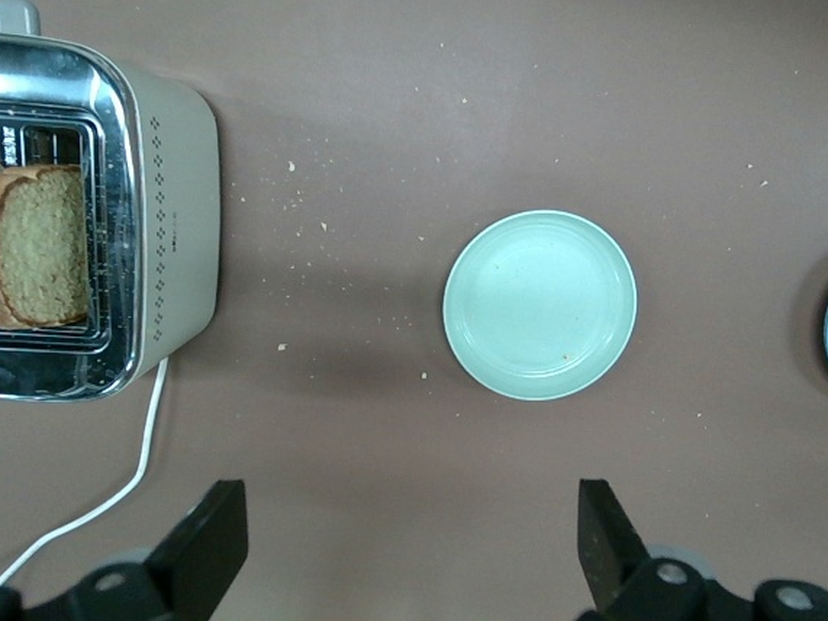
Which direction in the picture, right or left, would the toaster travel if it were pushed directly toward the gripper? right
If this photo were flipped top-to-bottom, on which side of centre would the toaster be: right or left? left
